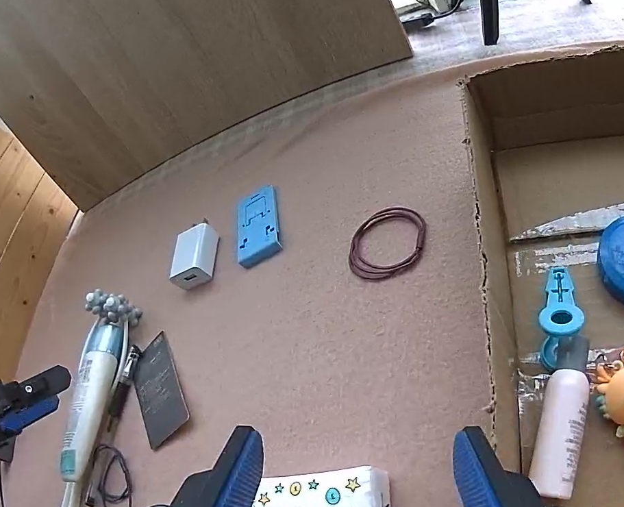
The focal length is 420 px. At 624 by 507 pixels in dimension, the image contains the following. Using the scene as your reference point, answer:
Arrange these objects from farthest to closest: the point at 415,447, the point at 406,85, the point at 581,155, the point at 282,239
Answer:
the point at 406,85, the point at 282,239, the point at 581,155, the point at 415,447

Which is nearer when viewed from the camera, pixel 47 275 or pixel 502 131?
pixel 502 131

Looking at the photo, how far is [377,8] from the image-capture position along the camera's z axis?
0.36m

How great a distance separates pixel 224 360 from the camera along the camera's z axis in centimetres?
28.5

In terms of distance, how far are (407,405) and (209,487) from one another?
0.466ft

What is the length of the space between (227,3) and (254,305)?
0.31 m

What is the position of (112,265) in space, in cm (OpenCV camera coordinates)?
(-23.4, 0.6, 45.9)

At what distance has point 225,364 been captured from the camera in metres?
0.28

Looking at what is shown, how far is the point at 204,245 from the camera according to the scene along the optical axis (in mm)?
343

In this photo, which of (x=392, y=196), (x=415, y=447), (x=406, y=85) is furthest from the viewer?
(x=406, y=85)

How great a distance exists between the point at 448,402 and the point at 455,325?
0.139ft

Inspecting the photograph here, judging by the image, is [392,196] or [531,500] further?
[392,196]

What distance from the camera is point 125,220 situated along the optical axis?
1.666ft

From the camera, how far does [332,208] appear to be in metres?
0.31

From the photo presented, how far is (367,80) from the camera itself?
0.40m

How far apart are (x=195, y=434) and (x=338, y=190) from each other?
20.5 centimetres

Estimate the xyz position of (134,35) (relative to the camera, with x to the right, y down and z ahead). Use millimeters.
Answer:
(-206, -257, 410)

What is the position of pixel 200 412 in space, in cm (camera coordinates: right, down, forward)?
(-7.9, 10.6, 27.1)

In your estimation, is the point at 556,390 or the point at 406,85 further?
the point at 406,85

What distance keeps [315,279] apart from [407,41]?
0.888 feet

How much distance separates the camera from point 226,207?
15.22 inches

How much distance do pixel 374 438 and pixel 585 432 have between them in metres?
0.11

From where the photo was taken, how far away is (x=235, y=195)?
391 millimetres
